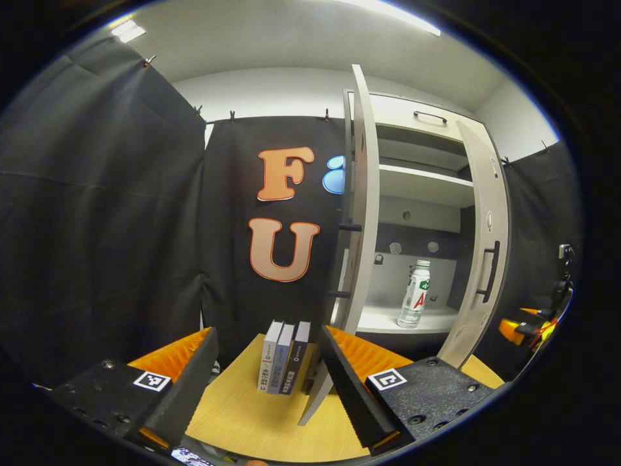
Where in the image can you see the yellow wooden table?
(245, 414)

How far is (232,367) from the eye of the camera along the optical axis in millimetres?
564

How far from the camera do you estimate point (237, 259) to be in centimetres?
92.7

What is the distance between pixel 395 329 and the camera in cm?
45.4

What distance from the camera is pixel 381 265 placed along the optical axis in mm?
724

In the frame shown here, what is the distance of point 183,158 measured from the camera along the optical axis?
75.0cm

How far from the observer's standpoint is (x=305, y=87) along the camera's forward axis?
1107 mm

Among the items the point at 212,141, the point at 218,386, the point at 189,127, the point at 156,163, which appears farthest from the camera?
the point at 212,141

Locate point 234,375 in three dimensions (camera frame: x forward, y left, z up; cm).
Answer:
(51.4, 23.0, -55.9)

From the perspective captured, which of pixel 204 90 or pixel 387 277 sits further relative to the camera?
pixel 204 90

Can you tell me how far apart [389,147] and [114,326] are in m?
1.14

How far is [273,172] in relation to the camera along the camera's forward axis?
968 mm

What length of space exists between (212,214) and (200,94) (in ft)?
4.12

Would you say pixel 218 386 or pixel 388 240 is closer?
pixel 218 386

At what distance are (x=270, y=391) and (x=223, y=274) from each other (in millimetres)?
640

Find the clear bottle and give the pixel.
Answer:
[414,294]

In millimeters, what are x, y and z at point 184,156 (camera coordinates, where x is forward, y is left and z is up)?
(761, 558, 411)

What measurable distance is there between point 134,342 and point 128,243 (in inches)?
15.95

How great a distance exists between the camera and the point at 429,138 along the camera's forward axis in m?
0.52
